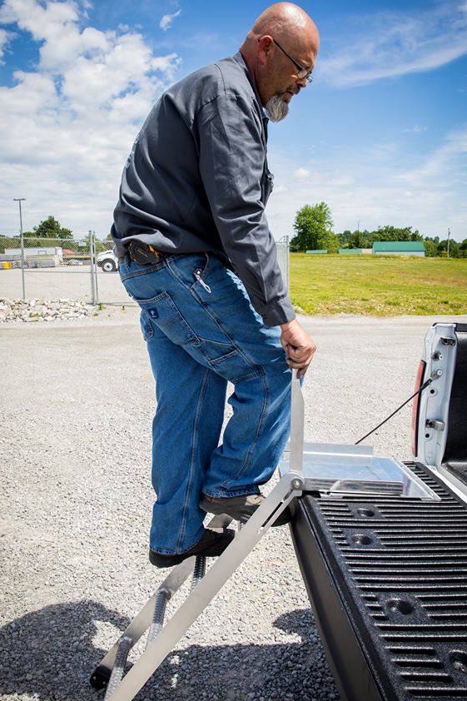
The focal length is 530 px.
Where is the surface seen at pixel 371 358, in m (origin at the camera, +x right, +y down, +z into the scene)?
(2.27, 0.13, 8.68)

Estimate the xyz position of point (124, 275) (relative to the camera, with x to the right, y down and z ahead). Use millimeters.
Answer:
(-385, -266, 1873)

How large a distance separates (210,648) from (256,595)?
0.43m

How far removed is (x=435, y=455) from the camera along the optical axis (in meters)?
2.71

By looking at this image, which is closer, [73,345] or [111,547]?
[111,547]

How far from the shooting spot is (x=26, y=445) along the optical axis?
462 centimetres

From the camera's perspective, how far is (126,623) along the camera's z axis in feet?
8.09

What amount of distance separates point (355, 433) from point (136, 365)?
373 cm

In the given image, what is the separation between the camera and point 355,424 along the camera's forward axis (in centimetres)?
531

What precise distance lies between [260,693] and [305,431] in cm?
301

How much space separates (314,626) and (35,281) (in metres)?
21.3

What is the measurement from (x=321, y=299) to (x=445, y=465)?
50.0ft

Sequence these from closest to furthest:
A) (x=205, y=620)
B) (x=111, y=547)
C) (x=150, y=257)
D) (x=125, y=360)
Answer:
(x=150, y=257) → (x=205, y=620) → (x=111, y=547) → (x=125, y=360)

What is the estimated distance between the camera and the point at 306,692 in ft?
6.79

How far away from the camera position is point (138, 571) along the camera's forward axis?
9.38 feet

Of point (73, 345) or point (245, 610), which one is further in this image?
point (73, 345)

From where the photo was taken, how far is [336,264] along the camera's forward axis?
137ft

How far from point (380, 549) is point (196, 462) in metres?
0.70

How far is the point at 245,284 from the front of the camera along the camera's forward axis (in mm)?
1634

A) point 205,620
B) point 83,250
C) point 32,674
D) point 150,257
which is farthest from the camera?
point 83,250

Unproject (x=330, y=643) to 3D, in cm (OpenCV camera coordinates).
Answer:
(26, 78, 140)

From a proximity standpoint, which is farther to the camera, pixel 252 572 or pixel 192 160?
pixel 252 572

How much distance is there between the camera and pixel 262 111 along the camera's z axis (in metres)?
1.82
